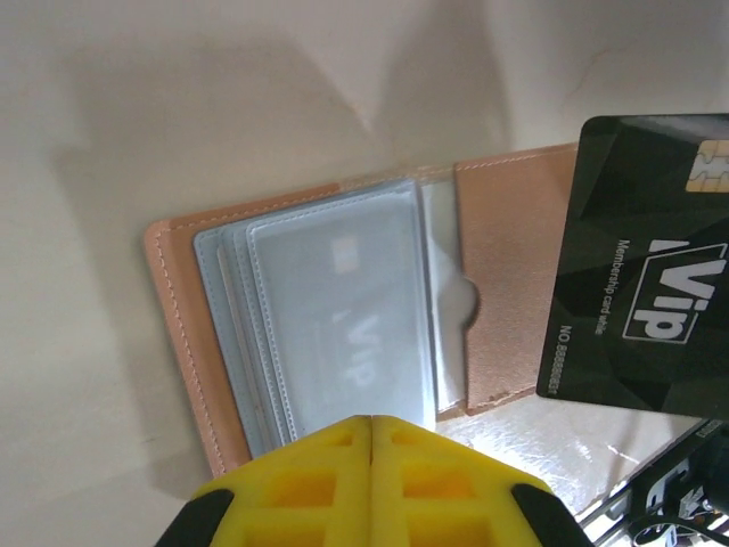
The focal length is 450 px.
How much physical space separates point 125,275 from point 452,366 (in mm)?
119

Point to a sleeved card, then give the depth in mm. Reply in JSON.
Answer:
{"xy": [341, 331], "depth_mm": 139}

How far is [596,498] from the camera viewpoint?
28.5 centimetres

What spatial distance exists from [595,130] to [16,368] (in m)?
0.146

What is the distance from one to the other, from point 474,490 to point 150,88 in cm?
11.3

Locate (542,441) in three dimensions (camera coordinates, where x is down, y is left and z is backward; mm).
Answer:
(90, -95, -237)

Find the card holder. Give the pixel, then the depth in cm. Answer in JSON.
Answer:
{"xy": [510, 285], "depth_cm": 17.1}

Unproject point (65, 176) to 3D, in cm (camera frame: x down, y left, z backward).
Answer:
(-2.3, 7.1, -10.6)

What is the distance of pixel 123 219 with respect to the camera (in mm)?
114

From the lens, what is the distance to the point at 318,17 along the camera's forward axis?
0.127 metres

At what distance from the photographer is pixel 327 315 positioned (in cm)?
13.5

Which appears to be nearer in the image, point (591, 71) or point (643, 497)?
point (591, 71)

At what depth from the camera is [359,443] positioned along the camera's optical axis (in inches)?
3.04

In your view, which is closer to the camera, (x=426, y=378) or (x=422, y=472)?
(x=422, y=472)

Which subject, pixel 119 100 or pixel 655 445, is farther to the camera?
pixel 655 445

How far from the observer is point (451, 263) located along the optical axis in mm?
163

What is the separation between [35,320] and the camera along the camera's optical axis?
10.9 cm

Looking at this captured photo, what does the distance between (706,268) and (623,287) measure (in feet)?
0.058

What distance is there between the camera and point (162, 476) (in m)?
0.135
